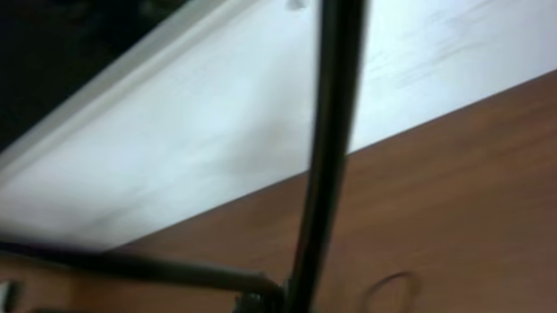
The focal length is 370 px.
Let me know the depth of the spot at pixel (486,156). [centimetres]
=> 49.8 cm.
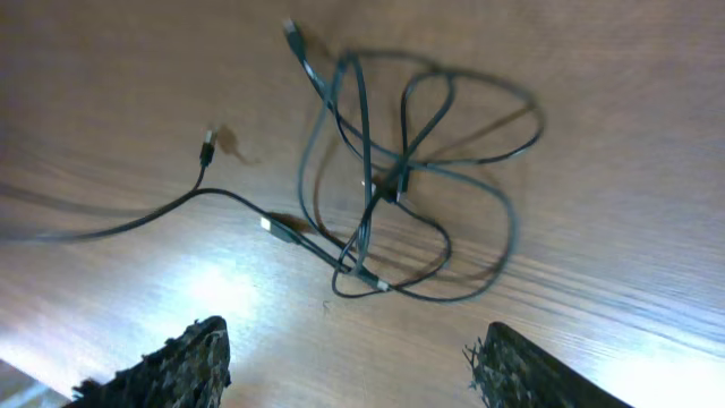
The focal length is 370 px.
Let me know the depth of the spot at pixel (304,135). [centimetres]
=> 33.4 cm.
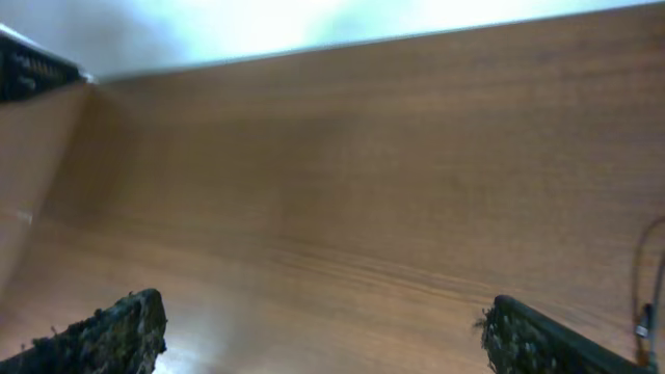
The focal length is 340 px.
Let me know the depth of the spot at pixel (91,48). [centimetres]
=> 79.5 cm.
